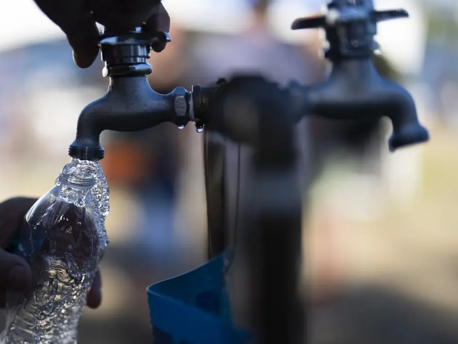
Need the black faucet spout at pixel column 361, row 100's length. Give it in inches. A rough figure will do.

around 4 inches

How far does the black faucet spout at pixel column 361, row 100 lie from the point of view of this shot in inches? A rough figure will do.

around 25 inches

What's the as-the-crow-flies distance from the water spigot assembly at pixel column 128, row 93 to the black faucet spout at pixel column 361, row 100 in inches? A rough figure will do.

around 7 inches

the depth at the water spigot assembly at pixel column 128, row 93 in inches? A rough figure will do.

around 27 inches

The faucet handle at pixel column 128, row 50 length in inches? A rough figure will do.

around 2 inches

